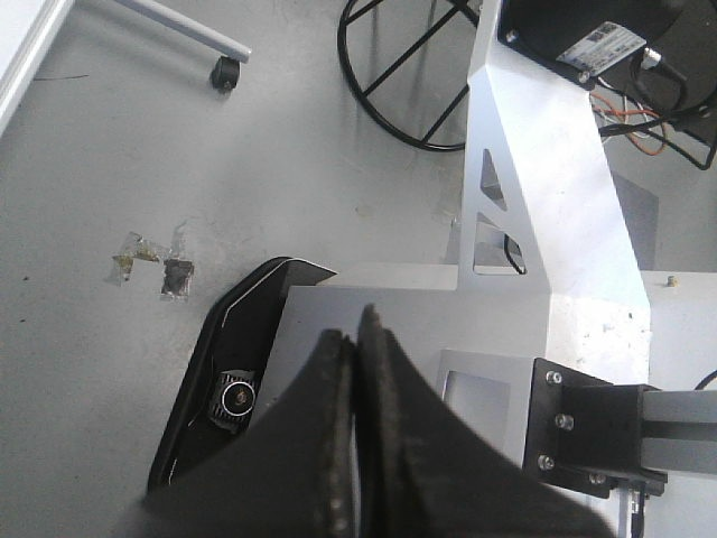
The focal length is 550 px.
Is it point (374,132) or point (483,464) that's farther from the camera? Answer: Point (374,132)
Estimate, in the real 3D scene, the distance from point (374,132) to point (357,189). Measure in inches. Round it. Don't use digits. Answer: Six inches
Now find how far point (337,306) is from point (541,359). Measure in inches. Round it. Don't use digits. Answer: Nineteen inches
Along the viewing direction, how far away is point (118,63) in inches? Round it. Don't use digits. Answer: Forty-three inches
